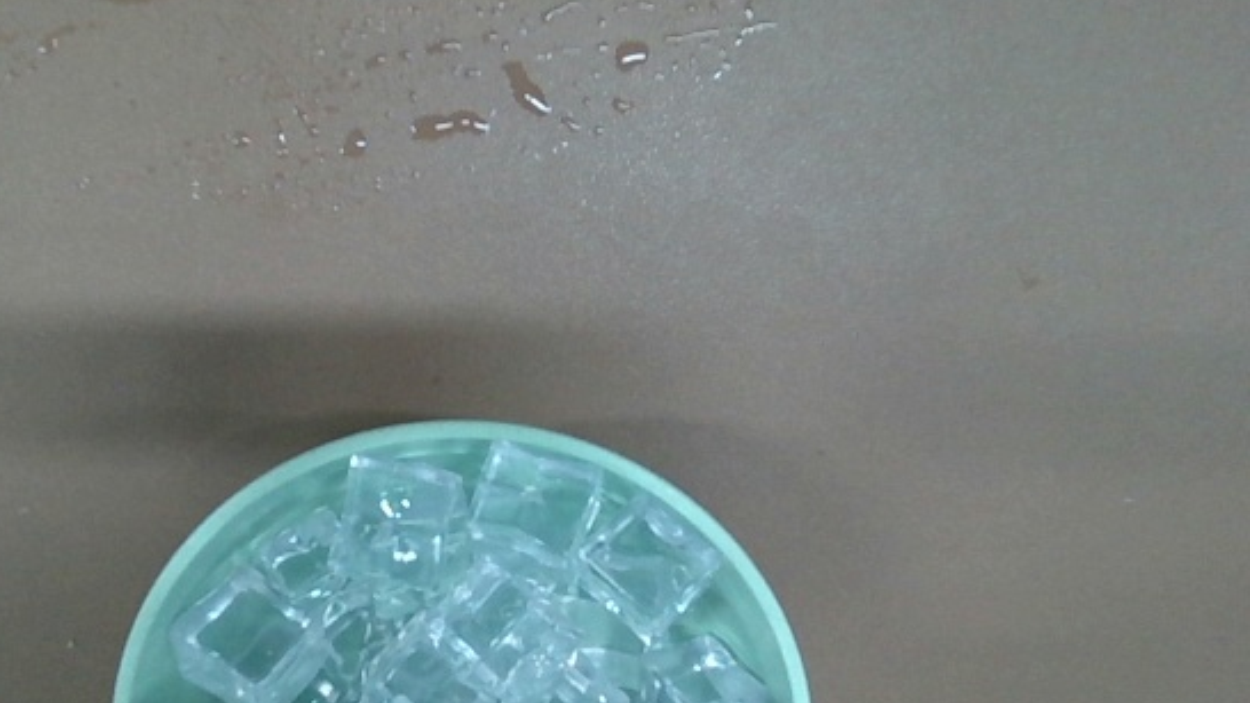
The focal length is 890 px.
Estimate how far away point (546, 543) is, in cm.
18.3
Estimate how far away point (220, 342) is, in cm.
20.6
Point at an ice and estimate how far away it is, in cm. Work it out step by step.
Position in the image: (646, 564)
Edge pixels: (602, 529), (690, 602)
Size in the image = √((690 − 602)² + (602 − 529)²) = 114 px
Physical size ≈ 2.3 cm
Distance from the camera = focal length × physical size / size in the image = 890 × 2.3 / 114 = 18.0 cm
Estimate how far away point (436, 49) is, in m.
0.194
